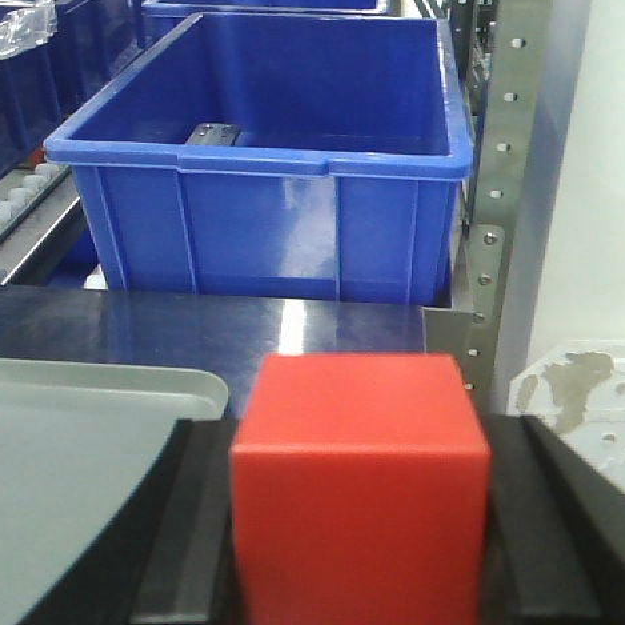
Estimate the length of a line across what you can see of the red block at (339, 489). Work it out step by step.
True size ≈ 3.2 cm
Edges: (231, 489), (488, 489)
Size in pixels = 488 − 231 = 257 px
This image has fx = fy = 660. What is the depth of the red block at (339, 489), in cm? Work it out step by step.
Distance = focal length × true size / size in pixels = 660 × 3.2 / 257 = 8.2 cm
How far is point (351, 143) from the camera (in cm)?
96.0
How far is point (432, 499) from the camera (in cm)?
8.7
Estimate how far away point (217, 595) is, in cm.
7.4
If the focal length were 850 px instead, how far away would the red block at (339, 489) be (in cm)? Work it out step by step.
Distance = focal length × true size / size in pixels = 850 × 3.2 / 257 = 10.6 cm
